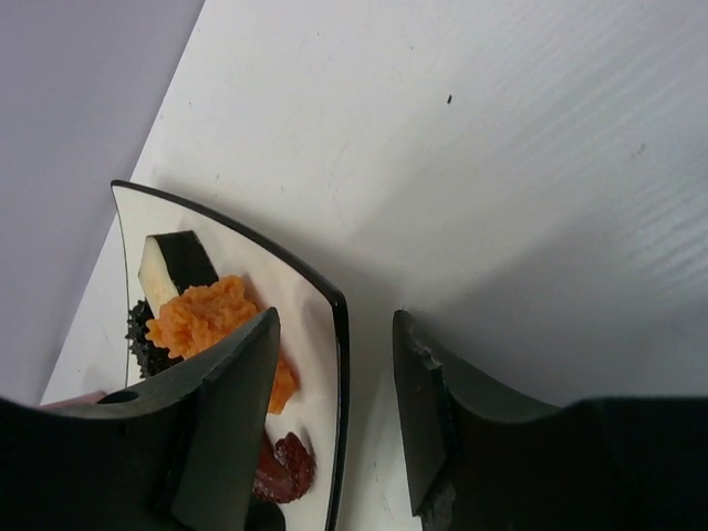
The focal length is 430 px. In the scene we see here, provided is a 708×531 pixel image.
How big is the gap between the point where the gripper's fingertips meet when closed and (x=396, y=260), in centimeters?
2.9

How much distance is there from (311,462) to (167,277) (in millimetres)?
111

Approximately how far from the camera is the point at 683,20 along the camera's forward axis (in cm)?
9.1

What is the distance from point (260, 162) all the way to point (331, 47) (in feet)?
0.206

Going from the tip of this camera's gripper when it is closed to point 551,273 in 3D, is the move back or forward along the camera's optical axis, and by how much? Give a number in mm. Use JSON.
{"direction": "back", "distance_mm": 35}

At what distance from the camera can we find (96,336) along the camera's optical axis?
42.7 centimetres

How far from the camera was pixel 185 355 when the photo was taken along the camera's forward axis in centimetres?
17.9

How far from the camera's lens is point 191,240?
0.747 feet

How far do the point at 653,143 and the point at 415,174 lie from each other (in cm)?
6.6

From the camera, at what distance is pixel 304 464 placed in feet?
0.565

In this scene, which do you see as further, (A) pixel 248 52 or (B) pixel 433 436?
(A) pixel 248 52

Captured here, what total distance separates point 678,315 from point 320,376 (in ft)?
0.401

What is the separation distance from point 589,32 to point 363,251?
0.093 meters

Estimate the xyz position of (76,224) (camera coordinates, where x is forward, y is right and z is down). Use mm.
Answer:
(361, -233, -41)

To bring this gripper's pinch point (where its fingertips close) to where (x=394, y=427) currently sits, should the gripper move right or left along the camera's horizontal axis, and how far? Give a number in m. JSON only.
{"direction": "right", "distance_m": 0.021}

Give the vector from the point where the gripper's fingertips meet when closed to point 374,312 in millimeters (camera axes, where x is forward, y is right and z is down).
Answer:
(11, 14, -2)

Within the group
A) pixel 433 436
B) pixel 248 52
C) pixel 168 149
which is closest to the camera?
pixel 433 436

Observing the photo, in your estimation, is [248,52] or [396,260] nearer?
[396,260]

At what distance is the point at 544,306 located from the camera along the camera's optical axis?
4.57 inches

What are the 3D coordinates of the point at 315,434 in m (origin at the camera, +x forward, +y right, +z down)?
(0.181, -0.016, 0.068)

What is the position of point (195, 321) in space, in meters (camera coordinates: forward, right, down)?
(0.172, -0.064, 0.020)

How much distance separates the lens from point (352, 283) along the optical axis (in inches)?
6.57

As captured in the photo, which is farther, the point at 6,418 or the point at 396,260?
the point at 396,260

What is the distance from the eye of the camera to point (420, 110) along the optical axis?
139 mm

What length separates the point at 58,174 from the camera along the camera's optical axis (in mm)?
306

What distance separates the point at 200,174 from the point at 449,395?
0.702 feet

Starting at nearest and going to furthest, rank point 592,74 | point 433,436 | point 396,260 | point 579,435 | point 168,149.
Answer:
point 579,435
point 433,436
point 592,74
point 396,260
point 168,149
